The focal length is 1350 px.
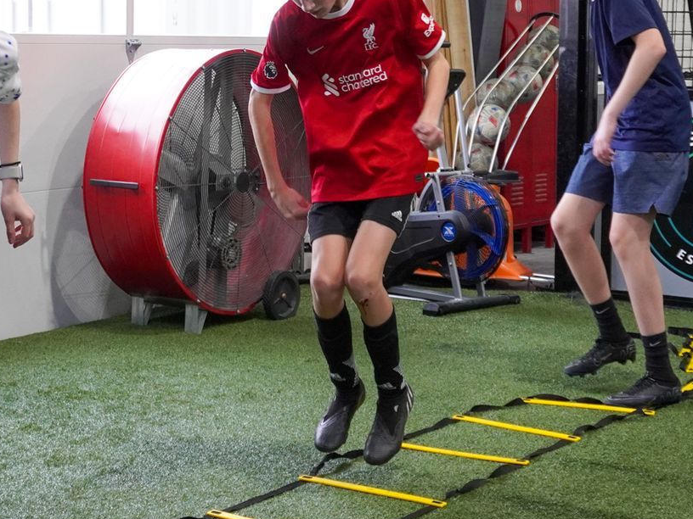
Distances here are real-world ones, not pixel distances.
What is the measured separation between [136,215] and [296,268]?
4.23 ft

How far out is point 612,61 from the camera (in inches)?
191

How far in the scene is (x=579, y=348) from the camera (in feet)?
19.4

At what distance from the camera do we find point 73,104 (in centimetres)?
617

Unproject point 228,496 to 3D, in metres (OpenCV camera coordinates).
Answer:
(-0.33, 0.66, 3.79)

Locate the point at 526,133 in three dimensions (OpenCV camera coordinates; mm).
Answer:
(1149, -815, 8854)

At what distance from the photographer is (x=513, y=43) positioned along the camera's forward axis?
8350mm

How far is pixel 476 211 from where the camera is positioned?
6947 millimetres

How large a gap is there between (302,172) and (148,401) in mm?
1883

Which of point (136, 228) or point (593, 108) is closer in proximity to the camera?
point (136, 228)

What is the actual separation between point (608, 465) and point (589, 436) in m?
0.33

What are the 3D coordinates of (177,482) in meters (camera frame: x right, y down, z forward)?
(-0.49, 0.64, 3.92)

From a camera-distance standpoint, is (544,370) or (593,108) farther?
(593,108)

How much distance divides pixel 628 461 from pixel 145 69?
295cm

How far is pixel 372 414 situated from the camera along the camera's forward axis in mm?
4746

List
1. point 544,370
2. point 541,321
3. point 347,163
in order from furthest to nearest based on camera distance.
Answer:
point 541,321
point 544,370
point 347,163

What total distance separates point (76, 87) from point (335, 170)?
2.67 meters

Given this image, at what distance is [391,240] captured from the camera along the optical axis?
3895 millimetres

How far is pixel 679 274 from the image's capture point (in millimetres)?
6966

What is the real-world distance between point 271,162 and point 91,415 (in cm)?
121

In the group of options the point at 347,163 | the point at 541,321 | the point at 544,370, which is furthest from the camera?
the point at 541,321

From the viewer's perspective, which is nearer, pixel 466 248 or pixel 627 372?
pixel 627 372

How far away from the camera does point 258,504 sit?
3.72 meters
